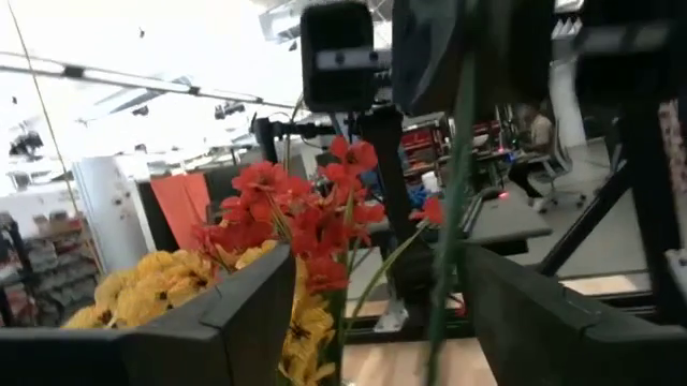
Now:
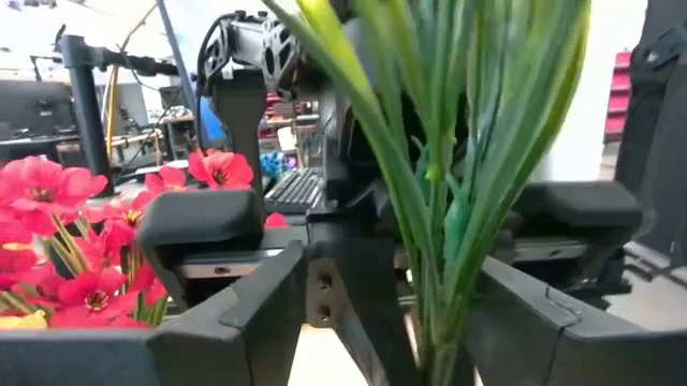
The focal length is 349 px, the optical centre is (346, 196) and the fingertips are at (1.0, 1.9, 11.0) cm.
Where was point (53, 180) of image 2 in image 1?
[268, 171]
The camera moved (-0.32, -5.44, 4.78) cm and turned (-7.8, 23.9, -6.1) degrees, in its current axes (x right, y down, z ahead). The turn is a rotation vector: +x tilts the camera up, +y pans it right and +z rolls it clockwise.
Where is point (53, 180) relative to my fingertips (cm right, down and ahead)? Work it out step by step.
Match in image 1: (268, 171)
Lens distortion: small
Corrected for the turn = (268, 171) rotated by (7.8, -23.9, 6.1) degrees = (91, 92)
Disparity in y = 92 - 180 = -88 px
Pixels from centre = 92 - 196 = -104 px
Depth = (focal length * move down - pixels from centre * move ahead) / disparity = (349 * (-5.44) - (-104) * 4.78) / (-88) = (-1898.56 - (-497.12)) / (-88) = -1401.44 / (-88) = 15.9 cm
Right of the camera ≈ -13.6 cm
Down from the camera ≈ -0.7 cm
From the fingertips = (right, down, depth) - fingertips = (-13.6, -0.7, 15.9) - (1.0, 1.9, 11.0) = (-14.6, -2.6, 4.9) cm
Would the fingertips close on that exact spot? no
